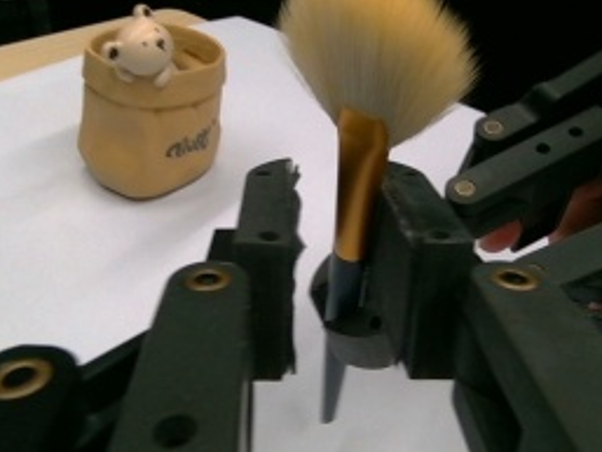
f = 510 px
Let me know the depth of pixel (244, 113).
about 15.5 inches

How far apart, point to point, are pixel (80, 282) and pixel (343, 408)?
about 5.3 inches

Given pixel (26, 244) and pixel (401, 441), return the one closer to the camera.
pixel (401, 441)

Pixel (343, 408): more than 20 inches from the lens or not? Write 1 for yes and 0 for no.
0

